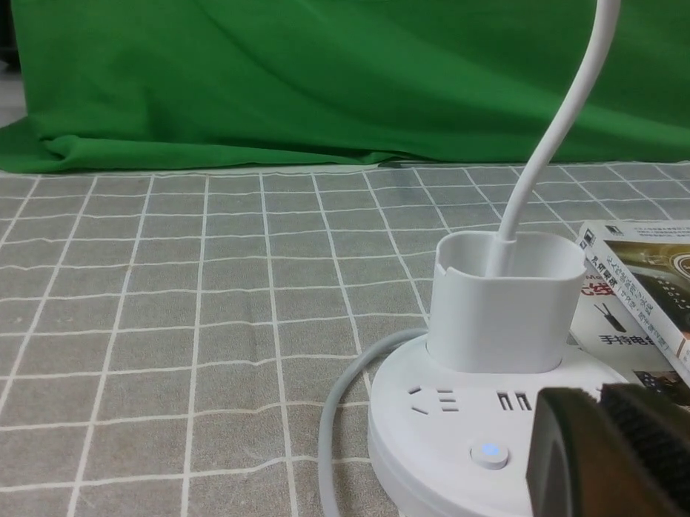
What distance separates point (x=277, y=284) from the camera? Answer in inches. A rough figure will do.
Somewhere near 18 in.
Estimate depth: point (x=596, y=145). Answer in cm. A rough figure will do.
That's 65 cm.
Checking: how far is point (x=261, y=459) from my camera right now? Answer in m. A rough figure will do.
Point (x=261, y=459) sits about 0.31 m away.
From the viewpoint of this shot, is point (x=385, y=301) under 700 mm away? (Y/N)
Y
